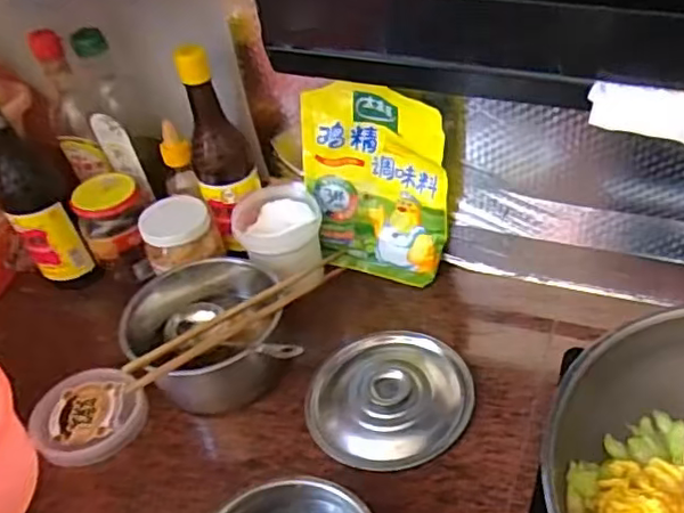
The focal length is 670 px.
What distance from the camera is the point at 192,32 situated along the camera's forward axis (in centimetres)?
82.4

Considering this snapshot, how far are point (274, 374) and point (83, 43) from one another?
393 mm

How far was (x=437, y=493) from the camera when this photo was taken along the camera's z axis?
60.4cm

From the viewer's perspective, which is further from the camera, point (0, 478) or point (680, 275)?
point (680, 275)

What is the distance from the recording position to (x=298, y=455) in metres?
0.663

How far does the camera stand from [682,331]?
0.549m

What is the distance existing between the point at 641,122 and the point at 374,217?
345 millimetres

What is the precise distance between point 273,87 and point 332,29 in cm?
19.7

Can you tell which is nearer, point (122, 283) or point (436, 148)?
point (436, 148)

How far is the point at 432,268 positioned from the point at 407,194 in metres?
0.098

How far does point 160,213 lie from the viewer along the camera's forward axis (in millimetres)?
792

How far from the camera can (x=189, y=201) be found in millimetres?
808

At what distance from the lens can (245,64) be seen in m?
0.782

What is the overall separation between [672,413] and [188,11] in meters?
0.667

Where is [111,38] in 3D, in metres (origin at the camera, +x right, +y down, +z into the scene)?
(-0.252, -0.246, 0.836)

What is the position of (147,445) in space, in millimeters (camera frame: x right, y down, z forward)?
(-186, 188, 700)

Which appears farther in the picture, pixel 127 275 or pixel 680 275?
pixel 127 275

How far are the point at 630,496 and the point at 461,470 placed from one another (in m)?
0.180

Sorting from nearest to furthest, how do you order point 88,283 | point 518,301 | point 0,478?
point 0,478 < point 518,301 < point 88,283

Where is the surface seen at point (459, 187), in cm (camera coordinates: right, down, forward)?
(14.0, -8.0, 77.5)

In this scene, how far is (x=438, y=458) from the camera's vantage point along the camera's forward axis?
0.633 metres

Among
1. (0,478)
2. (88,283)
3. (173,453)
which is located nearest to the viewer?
(0,478)

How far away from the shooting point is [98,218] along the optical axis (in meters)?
0.802
